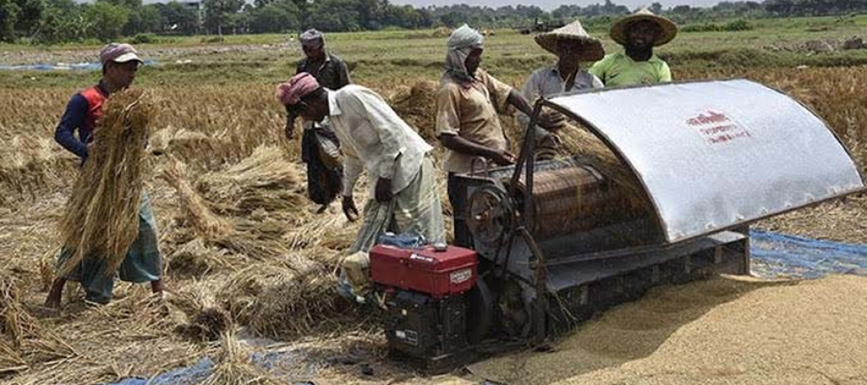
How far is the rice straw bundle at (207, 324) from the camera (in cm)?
514.1
